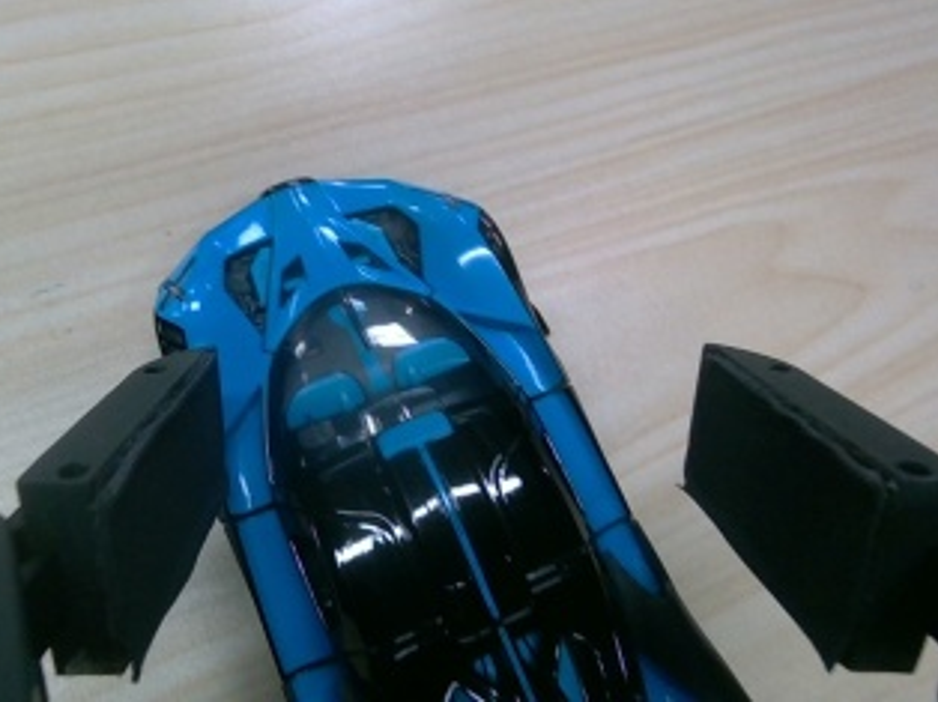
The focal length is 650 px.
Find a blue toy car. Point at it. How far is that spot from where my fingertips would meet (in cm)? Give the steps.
Where the fingertips would meet: at (450, 386), depth ≈ 11.4 cm
Blue toy car: at (458, 578), depth ≈ 8.1 cm
Forward = object depth - fingertip depth = 8.1 - 11.4 = -3.3 cm
Right of the fingertips ≈ -0.2 cm
Down from the fingertips ≈ 2.2 cm
Distance = √(forward² + right² + down²) = √((-3.3)² + (-0.2)² + 2.2²) = 4.0 cm
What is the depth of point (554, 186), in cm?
16.1
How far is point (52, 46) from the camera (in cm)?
16.1
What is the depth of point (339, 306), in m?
0.11
